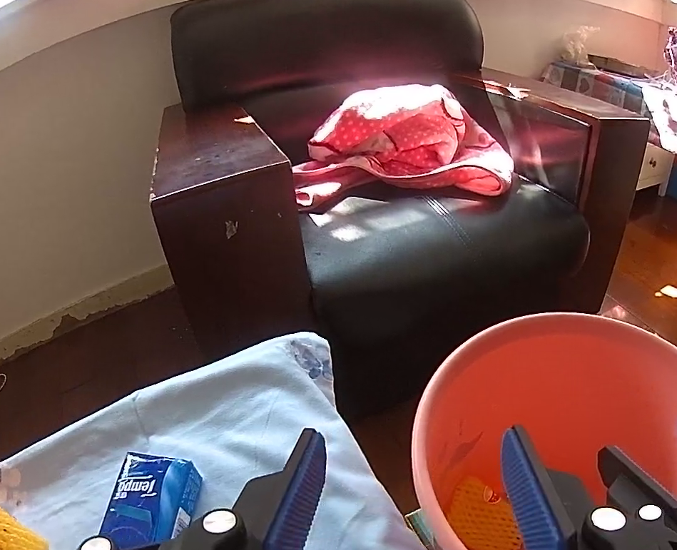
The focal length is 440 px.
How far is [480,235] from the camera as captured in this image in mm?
719

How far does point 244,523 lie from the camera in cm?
7.7

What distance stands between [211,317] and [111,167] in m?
0.756

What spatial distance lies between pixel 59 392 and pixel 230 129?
0.862 m

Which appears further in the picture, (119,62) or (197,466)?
(119,62)

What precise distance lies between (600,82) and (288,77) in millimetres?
1107

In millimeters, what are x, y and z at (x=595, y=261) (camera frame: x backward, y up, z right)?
(-853, 42, 560)

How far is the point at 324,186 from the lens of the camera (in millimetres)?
809

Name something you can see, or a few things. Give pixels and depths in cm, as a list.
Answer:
- black armchair (441, 242): 70.0 cm
- pink dotted cloth (412, 139): 85.7 cm

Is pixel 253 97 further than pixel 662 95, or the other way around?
pixel 662 95

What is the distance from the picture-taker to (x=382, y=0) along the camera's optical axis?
3.145 ft

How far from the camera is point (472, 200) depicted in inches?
30.93

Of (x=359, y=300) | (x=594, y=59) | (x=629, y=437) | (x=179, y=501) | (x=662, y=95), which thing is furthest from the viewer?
(x=594, y=59)

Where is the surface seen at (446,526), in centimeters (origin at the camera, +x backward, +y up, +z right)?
(-17.7, -11.7, 4.7)

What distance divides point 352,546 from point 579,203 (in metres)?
0.775

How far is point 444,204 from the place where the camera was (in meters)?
0.778

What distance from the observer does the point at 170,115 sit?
0.943 meters

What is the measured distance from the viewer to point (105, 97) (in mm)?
966
